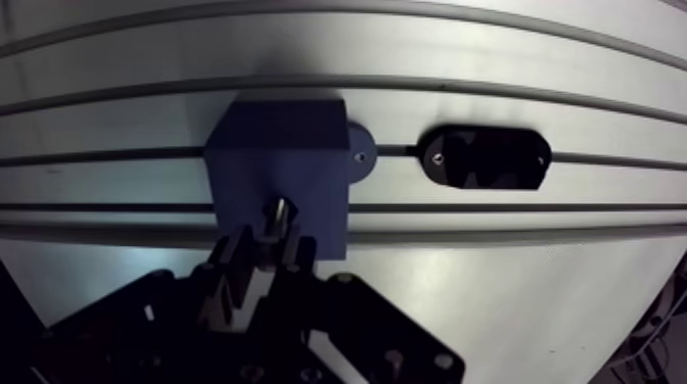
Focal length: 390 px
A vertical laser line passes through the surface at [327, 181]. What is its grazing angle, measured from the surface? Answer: approximately 89 deg
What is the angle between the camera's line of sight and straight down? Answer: approximately 32 deg
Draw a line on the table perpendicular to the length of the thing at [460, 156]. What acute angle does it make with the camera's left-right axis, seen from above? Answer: approximately 80 deg
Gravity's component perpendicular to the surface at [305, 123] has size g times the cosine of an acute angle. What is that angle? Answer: approximately 87 deg
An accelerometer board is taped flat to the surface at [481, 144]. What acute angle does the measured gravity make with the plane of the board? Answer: approximately 34 deg
